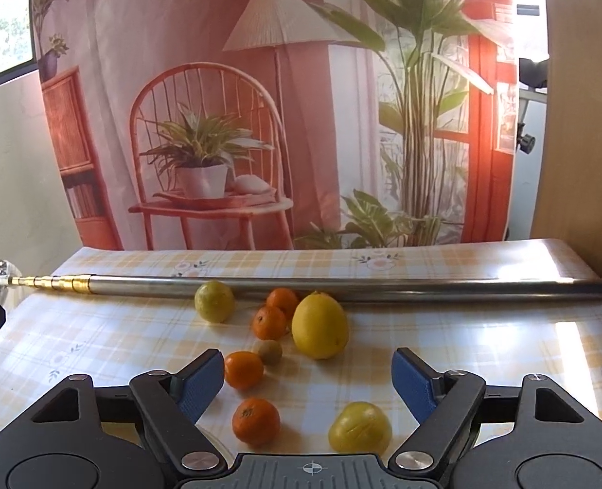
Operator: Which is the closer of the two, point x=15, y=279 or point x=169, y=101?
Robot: Point x=15, y=279.
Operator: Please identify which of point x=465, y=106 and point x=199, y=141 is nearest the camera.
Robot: Point x=465, y=106.
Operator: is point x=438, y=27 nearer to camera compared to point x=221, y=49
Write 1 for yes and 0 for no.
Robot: 1
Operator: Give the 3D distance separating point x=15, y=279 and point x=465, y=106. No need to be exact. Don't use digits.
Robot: Ninety-four centimetres.
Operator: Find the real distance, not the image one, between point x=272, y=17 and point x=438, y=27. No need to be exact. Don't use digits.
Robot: Thirty-three centimetres.
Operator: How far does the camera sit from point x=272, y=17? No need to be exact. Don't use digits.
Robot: Sixty-four centimetres.
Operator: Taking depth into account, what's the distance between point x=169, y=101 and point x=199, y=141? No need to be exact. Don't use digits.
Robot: Twelve centimetres.
